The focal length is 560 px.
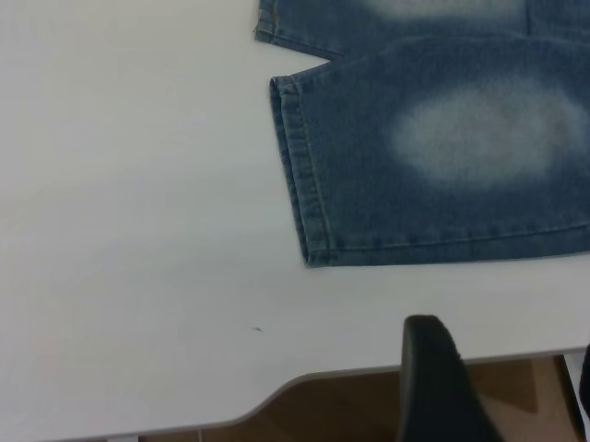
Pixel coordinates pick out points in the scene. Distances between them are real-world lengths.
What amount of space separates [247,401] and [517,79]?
0.35 metres

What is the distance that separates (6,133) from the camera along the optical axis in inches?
17.13

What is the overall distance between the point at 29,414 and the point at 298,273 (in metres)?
0.20

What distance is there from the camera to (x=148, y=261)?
411mm

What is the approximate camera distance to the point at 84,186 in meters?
0.43

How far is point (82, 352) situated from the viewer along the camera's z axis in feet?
1.25

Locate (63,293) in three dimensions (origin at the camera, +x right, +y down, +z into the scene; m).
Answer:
(-0.166, 0.047, 0.396)

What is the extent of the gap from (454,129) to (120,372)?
32.2 cm

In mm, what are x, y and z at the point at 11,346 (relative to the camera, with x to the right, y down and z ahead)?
(-192, 80, 379)

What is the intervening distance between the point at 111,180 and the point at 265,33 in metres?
0.18

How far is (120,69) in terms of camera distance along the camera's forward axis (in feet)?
1.52

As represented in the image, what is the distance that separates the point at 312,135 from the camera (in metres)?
0.46

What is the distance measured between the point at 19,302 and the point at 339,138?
0.873ft

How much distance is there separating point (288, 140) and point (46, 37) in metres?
0.21

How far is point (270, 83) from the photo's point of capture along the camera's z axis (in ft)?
1.54

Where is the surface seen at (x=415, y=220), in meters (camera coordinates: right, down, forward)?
(0.090, -0.005, 0.445)

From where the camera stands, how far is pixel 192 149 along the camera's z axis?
448 millimetres

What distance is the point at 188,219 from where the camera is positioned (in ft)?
1.40
